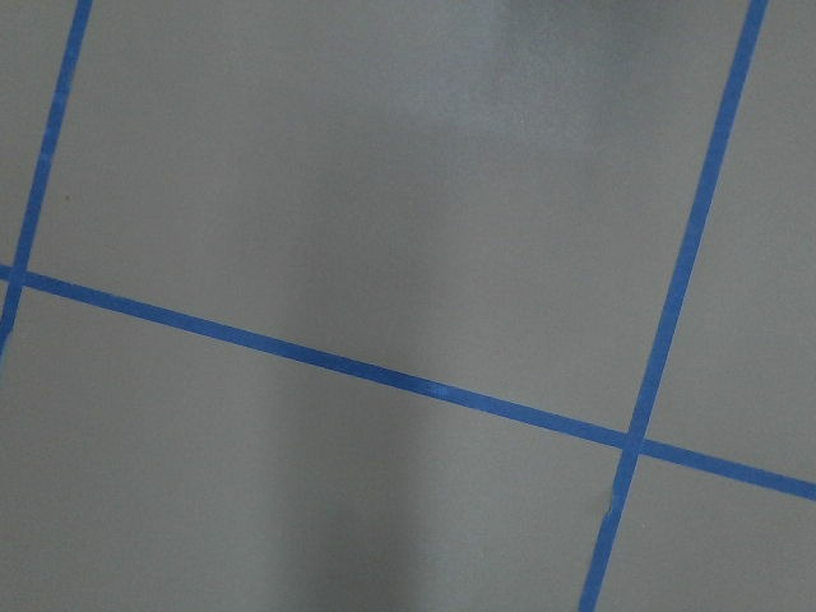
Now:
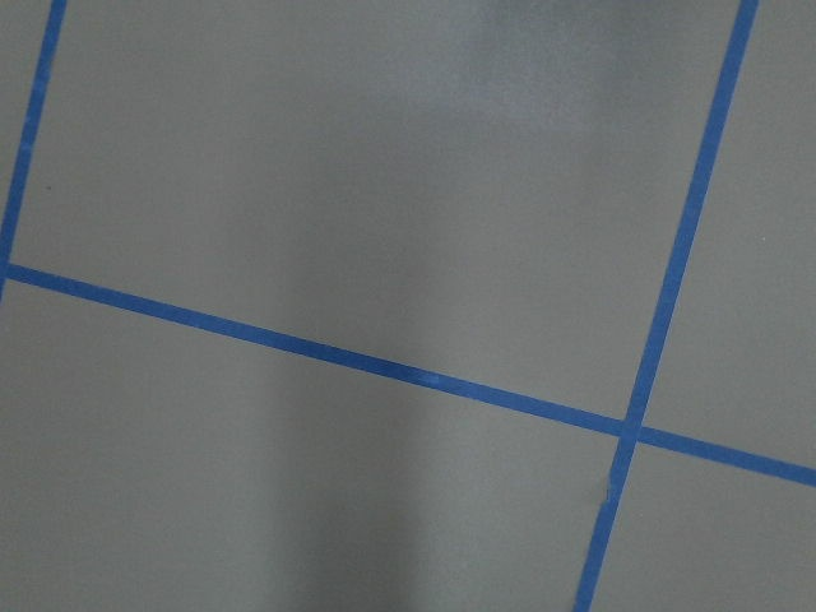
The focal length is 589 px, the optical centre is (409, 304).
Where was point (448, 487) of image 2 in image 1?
[454, 496]
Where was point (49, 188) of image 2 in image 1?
[67, 198]
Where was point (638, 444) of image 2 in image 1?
[640, 456]
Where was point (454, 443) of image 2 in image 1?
[460, 453]
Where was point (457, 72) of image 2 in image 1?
[467, 92]
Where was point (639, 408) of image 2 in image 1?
[642, 421]
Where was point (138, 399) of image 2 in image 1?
[151, 406]
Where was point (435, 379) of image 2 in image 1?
[442, 390]
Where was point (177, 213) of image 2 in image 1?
[193, 225]
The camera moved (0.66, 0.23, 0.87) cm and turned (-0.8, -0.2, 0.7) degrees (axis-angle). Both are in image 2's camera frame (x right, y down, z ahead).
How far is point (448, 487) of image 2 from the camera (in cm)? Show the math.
Match in image 1: (454, 496)
Lens distortion: small
With the camera's turn undone = (454, 496) rotated by (0.8, 0.2, -0.7) degrees = (458, 486)
Parallax in x = 458 − 448 = 10 px
Pixels from centre = 458 − 409 = 49 px
Depth = (focal length × move right − pixels from centre × move ahead) ÷ parallax = (589 × 0.66 − 49 × 0.87) ÷ 10 = (388.74 − 42.63) ÷ 10 = 346.11 ÷ 10 = 34.6 cm
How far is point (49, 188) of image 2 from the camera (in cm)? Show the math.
Match in image 1: (67, 198)
Lens distortion: small
With the camera's turn undone = (67, 198) rotated by (0.8, 0.2, -0.7) degrees = (68, 194)
Parallax in x = 68 − 49 = 19 px
Pixels from centre = 68 − 409 = -341 px
Depth = (focal length × move right − pixels from centre × move ahead) ÷ parallax = (589 × 0.66 − (-341) × 0.87) ÷ 19 = (388.74 − (-296.67)) ÷ 19 = 685.41 ÷ 19 = 36.1 cm
